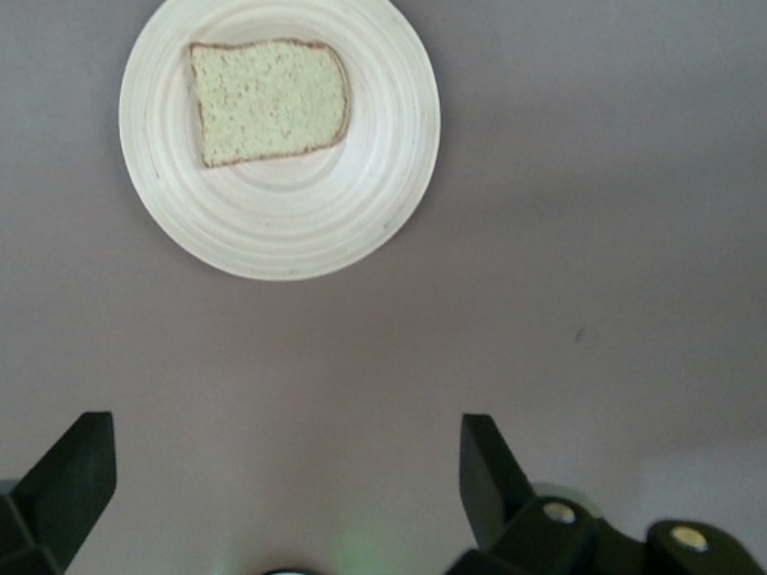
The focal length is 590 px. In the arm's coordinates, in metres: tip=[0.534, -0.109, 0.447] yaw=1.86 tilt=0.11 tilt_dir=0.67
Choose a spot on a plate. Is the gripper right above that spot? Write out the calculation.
Plate: pixel (294, 219)
Spot straight below the gripper: (296, 206)
Gap right in the picture ≈ -0.002 m
Gap up in the picture ≈ -0.012 m
Picture right, in the arm's axes = (cos(yaw), sin(yaw)) = (cos(1.86), sin(1.86)) = (-0.285, 0.958)
Picture up, in the arm's axes = (-sin(yaw), cos(yaw)) = (-0.958, -0.285)
Move = gap right × picture right + gap up × picture up = -0.002 × (-0.285, 0.958) + (-0.012) × (-0.958, -0.285) = (0.012, 0.002) m
New position = tip + move = (0.534, -0.109) + (0.012, 0.002) = (0.546, -0.107) m
Length of the move = √(0.012² + 0.002²) = 0.012 m
Lined up (within 0.02 m)? 0.012 < 0.02, so yes
